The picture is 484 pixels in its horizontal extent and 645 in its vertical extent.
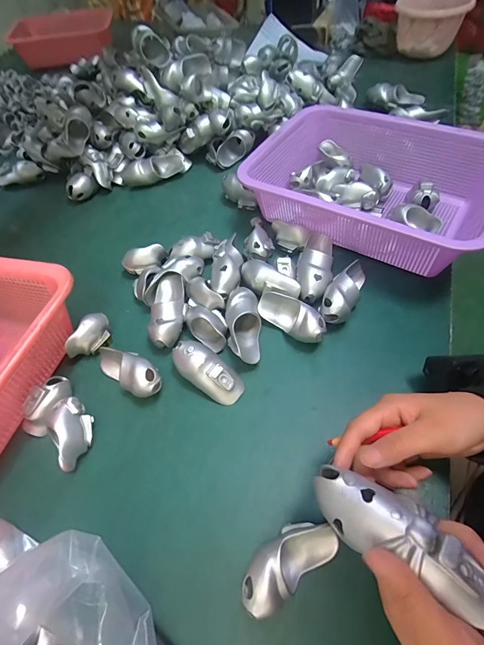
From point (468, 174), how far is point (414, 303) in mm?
213

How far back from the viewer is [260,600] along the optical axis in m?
0.22

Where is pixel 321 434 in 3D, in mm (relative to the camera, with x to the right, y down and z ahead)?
(74, 105, 313)

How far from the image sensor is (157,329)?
0.36 metres

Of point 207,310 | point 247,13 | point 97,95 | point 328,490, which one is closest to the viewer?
point 328,490

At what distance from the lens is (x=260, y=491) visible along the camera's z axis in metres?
0.29

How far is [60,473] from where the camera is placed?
1.021 ft

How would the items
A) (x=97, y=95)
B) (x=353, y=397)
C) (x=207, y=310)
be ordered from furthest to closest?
(x=97, y=95) > (x=207, y=310) > (x=353, y=397)

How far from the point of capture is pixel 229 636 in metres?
0.24

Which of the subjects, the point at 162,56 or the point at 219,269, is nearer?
the point at 219,269

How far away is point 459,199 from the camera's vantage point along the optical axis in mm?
470

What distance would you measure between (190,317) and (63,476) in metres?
0.19

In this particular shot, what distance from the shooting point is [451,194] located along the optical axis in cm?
47.2

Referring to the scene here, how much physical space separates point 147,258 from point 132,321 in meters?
0.08

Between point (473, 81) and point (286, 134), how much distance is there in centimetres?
178.9

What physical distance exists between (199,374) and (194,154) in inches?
16.71

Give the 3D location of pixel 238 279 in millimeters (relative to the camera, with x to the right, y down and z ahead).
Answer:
(-4, -51, 395)

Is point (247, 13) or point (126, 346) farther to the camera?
point (247, 13)

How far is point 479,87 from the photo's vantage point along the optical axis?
5.423ft

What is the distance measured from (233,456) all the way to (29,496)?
189mm

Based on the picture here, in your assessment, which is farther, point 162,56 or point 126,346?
point 162,56

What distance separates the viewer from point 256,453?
11.98 inches

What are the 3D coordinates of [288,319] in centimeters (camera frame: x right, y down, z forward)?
(5.2, -0.4, 37.5)
